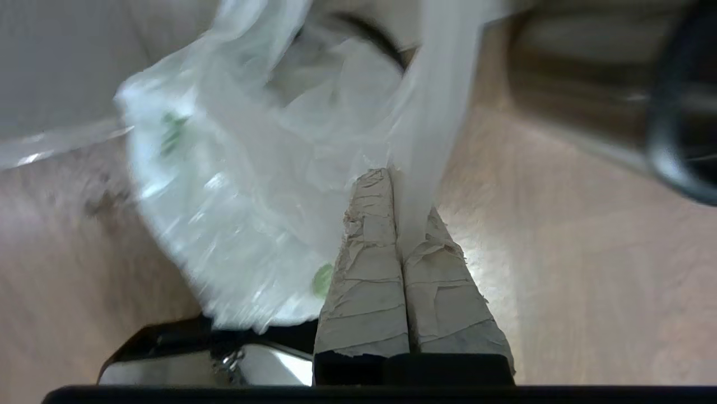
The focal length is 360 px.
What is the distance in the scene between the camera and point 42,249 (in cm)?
71.9

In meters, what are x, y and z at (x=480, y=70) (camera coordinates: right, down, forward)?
(0.189, -0.211, 0.561)

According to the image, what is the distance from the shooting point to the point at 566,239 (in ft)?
2.15

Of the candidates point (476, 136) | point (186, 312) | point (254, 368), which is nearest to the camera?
point (254, 368)

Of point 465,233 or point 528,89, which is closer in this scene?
point 528,89

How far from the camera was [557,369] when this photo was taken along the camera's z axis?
2.488 feet

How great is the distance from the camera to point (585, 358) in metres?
0.74

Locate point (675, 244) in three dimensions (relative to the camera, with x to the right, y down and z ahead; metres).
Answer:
(0.579, 0.071, 0.652)

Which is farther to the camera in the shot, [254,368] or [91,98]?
[91,98]

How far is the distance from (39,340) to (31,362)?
0.07 meters

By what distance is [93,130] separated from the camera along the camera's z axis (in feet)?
2.06

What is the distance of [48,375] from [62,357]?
0.07 meters

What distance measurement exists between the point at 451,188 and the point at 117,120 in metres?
0.59

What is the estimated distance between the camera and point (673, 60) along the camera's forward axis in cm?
26.9

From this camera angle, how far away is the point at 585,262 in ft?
2.20

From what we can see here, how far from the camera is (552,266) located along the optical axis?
67.8 centimetres

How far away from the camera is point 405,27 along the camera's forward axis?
1.776ft

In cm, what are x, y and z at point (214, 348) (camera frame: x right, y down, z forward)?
(-19.3, 18.9, 48.1)

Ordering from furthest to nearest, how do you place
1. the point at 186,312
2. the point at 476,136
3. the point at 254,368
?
the point at 186,312
the point at 476,136
the point at 254,368

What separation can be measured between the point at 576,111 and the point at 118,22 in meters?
0.66

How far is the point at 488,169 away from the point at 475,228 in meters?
0.11

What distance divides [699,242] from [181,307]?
3.303ft

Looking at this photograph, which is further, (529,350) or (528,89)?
(529,350)
